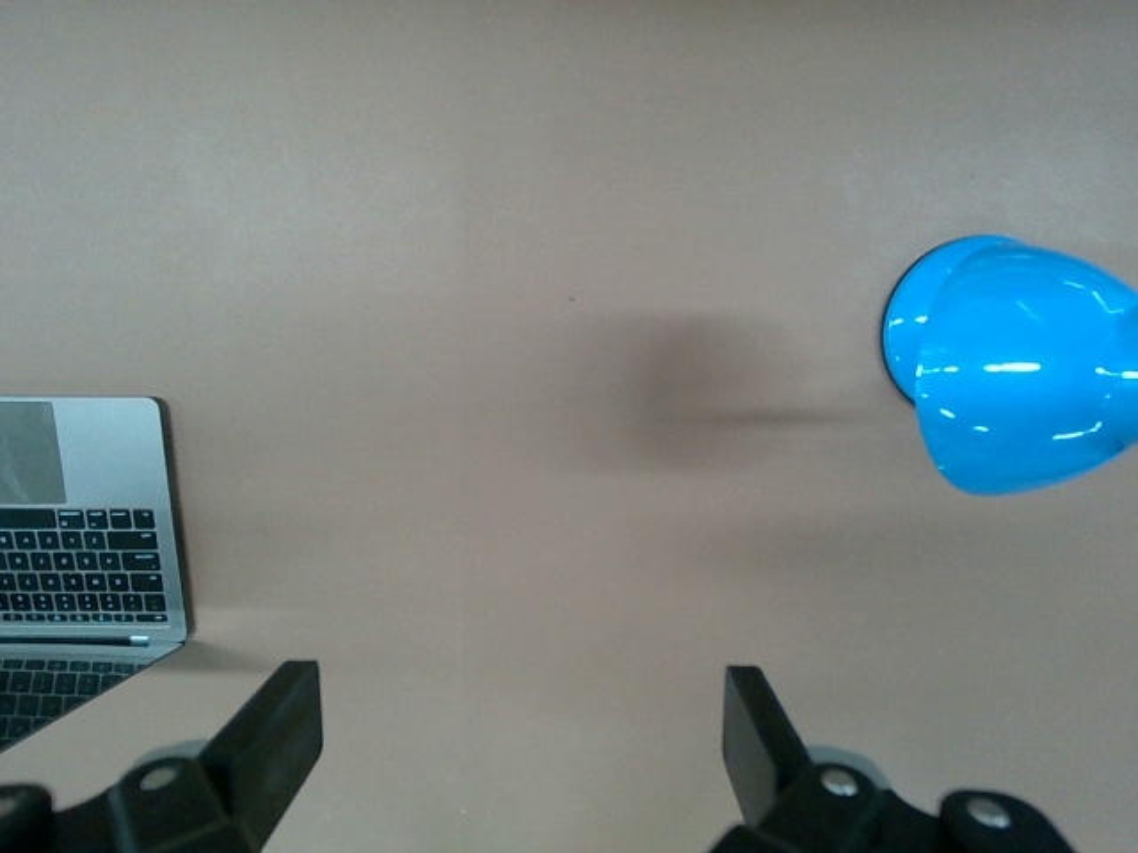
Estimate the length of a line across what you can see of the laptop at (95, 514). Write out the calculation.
Real size ≈ 22.5 cm
Endpoints: (95, 398), (95, 695)
Size in pixels = 695 - 398 = 297 px
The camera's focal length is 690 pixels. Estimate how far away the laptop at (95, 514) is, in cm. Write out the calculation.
Distance = focal length · real size / size in pixels = 690 · 22.5 / 297 = 52.3 cm
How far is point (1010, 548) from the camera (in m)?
0.566
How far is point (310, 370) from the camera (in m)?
0.542
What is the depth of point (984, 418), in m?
0.305
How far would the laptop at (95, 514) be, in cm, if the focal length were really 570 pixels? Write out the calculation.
Distance = focal length · real size / size in pixels = 570 · 22.5 / 297 = 43.2 cm
